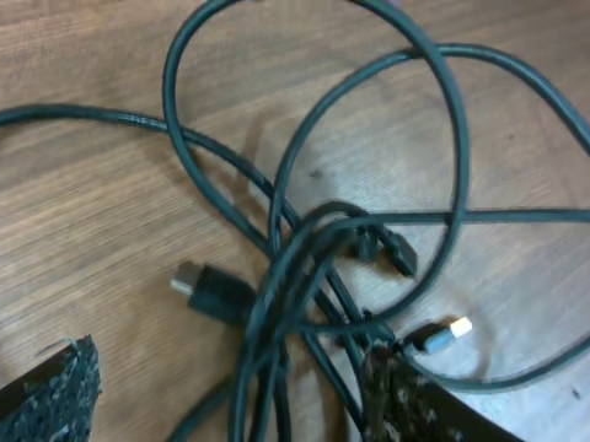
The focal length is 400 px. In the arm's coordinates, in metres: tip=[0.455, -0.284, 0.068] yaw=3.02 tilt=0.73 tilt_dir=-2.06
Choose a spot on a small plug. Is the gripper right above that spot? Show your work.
Small plug: pixel (220, 295)
Spot straight below the gripper: (176, 339)
Gap right in the picture ~ 0.015 m
Gap up in the picture ~ 0.018 m
Picture right, in the arm's axes = (cos(yaw), sin(yaw)) = (cos(3.02), sin(3.02)) = (-0.993, 0.121)
Picture up, in the arm's axes = (-sin(yaw), cos(yaw)) = (-0.121, -0.993)
Move = gap right * picture right + gap up * picture up = 0.015 * (-0.993, 0.121) + 0.018 * (-0.121, -0.993) = (-0.017, -0.016) m
Goal = tip + move = (0.455, -0.284) + (-0.017, -0.016) = (0.438, -0.300) m
Distance to move = sqrt((-0.017)**2 + (-0.016)**2) = 0.023 m
Lined up (within 0.02 m)? 0.023 >= 0.02, so no
